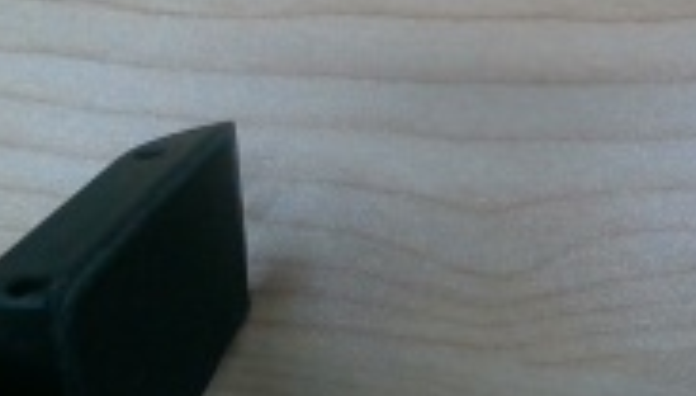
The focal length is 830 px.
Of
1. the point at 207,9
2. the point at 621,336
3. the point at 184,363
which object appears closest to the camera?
the point at 184,363

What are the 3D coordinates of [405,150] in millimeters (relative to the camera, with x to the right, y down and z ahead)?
(10, -8, 144)

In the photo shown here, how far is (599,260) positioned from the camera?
132 mm

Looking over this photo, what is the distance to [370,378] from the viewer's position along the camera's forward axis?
0.132 m

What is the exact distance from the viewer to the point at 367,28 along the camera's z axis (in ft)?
0.502

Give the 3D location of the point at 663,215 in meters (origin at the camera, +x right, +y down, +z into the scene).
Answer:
(0.053, 0.003, 0.133)

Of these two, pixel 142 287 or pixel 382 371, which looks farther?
pixel 382 371

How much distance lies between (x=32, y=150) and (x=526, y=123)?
0.086 meters

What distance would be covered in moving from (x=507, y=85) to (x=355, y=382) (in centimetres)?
5.7

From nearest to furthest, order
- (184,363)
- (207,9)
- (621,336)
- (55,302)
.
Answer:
(55,302) → (184,363) → (621,336) → (207,9)

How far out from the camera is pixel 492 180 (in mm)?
139

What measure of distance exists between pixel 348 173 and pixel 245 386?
0.124 feet

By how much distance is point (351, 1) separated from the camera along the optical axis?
15.5 centimetres

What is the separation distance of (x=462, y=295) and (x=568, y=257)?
0.061 ft

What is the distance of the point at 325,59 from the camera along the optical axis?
0.152 meters

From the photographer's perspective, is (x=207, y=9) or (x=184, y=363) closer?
(x=184, y=363)

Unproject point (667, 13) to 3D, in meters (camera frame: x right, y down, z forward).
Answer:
(0.060, -0.034, 0.146)

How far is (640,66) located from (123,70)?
0.307 feet

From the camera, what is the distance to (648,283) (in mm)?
130

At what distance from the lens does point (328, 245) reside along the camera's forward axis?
0.140 metres

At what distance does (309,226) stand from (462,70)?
3.9 centimetres

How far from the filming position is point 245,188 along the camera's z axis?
0.145m

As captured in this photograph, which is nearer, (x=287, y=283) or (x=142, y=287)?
(x=142, y=287)
